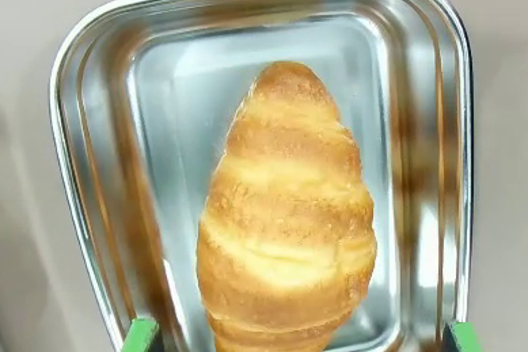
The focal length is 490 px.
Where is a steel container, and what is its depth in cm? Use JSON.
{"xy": [425, 127], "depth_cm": 17.2}
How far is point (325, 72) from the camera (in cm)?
19.0
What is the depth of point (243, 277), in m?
0.160
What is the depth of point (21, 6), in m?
0.167
